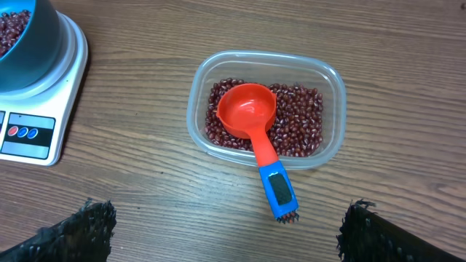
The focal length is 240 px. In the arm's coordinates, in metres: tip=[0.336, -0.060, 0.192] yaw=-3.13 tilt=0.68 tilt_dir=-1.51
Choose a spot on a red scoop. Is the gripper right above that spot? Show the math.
Red scoop: at (246, 108)
Where the gripper would land: (238, 198)
Gap right in the image ≈ 0.010 m
Gap up in the image ≈ 0.105 m
Image right, in the arm's axes = (cos(yaw), sin(yaw)) = (cos(-3.13), sin(-3.13)) = (-1.000, -0.012)
Image up, in the arm's axes = (-sin(yaw), cos(yaw)) = (0.012, -1.000)
Move = gap right × image right + gap up × image up = 0.010 × (-1.000, -0.012) + 0.105 × (0.012, -1.000) = (-0.009, -0.105) m
New position = tip + move = (0.336, -0.060) + (-0.009, -0.105) = (0.327, -0.165) m
Length of the move = √((-0.009)² + (-0.105)²) = 0.105 m
Lined up (within 0.02 m)? 0.105 ≥ 0.02, so no
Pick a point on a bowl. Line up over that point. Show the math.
Bowl: at (267, 68)
Where the gripper would land: (238, 198)
Gap right in the image ≈ 0.035 m
Gap up in the image ≈ 0.144 m
Image right, in the arm's axes = (cos(yaw), sin(yaw)) = (cos(-3.13), sin(-3.13)) = (-1.000, -0.012)
Image up, in the arm's axes = (-sin(yaw), cos(yaw)) = (0.012, -1.000)
Move = gap right × image right + gap up × image up = 0.035 × (-1.000, -0.012) + 0.144 × (0.012, -1.000) = (-0.033, -0.144) m
New position = tip + move = (0.336, -0.060) + (-0.033, -0.144) = (0.303, -0.204) m
Length of the move = √((-0.033)² + (-0.144)²) = 0.148 m
Lined up to begin with (within 0.02 m)? 0.148 ≥ 0.02, so no
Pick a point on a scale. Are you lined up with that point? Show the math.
Scale: at (36, 106)
Where the gripper would land: (238, 198)
Gap right in the image ≈ -0.269 m
Gap up in the image ≈ 0.116 m
Image right, in the arm's axes = (cos(yaw), sin(yaw)) = (cos(-3.13), sin(-3.13)) = (-1.000, -0.012)
Image up, in the arm's axes = (-sin(yaw), cos(yaw)) = (0.012, -1.000)
Move = gap right × image right + gap up × image up = -0.269 × (-1.000, -0.012) + 0.116 × (0.012, -1.000) = (0.270, -0.113) m
New position = tip + move = (0.336, -0.060) + (0.270, -0.113) = (0.606, -0.173) m
Length of the move = √(0.270² + (-0.113)²) = 0.293 m
Lined up (within 0.02 m)? 0.293 ≥ 0.02, so no
